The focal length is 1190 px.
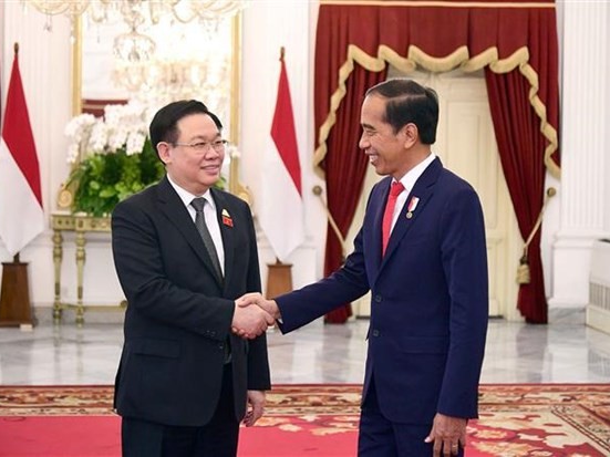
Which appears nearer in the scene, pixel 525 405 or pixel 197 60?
pixel 525 405

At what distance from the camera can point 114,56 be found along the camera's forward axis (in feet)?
34.9

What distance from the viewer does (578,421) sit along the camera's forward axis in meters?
6.89

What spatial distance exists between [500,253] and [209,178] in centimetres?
813

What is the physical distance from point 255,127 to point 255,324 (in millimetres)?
7355

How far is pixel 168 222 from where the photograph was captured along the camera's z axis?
368 centimetres

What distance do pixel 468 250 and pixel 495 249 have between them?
27.2 ft

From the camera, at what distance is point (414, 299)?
11.4 feet

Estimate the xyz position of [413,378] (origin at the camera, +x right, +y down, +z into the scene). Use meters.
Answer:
(0.32, 0.44, 3.48)

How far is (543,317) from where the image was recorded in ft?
36.9

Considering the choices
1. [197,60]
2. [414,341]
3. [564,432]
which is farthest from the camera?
[197,60]

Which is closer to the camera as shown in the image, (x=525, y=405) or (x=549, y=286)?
(x=525, y=405)

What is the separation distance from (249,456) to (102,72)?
5645mm

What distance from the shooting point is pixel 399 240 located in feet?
11.5

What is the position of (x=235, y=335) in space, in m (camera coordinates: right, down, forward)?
(-0.22, 0.34, 3.74)

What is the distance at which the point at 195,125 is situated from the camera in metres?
3.71

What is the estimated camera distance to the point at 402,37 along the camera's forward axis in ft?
36.1

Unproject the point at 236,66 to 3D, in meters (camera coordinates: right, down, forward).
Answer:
(-0.62, -1.47, 10.81)

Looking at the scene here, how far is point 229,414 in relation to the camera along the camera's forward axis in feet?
12.4

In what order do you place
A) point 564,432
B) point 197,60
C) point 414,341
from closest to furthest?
point 414,341 < point 564,432 < point 197,60

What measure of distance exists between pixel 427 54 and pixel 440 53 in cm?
12

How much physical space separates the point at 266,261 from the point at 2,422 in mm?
4557

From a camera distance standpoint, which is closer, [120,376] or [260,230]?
[120,376]
